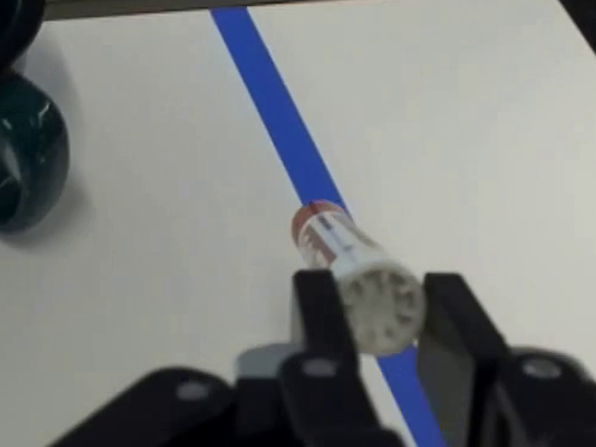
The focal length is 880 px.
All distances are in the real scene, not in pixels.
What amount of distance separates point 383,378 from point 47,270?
0.158 meters

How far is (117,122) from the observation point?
0.420 m

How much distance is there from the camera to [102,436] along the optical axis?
0.107 metres

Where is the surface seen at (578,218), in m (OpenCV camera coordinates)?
(0.154, -0.003, 0.507)

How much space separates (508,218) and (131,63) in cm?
21.6

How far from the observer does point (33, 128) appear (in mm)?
313

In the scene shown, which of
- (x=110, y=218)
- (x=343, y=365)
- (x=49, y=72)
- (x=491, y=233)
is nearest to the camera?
(x=343, y=365)

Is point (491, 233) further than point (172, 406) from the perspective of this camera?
Yes

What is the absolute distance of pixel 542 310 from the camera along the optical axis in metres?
0.461

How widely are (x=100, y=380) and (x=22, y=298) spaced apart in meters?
0.047

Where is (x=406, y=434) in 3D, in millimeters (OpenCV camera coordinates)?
(47, 93, 394)

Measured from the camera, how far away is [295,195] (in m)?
0.439

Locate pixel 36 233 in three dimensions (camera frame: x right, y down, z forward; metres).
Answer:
(-0.113, 0.004, 0.372)

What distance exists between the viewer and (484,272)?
18.13 inches

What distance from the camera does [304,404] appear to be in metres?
0.117

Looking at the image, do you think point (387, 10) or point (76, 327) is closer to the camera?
point (76, 327)

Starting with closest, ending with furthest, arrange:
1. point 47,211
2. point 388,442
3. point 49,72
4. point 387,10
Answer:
point 388,442 → point 47,211 → point 49,72 → point 387,10

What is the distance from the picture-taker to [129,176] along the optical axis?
406 mm

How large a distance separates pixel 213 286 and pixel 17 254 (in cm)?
8.7

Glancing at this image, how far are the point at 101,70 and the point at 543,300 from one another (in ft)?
0.829

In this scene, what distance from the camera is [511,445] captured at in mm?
123

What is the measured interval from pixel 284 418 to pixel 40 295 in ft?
0.862

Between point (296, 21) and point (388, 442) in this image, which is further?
point (296, 21)
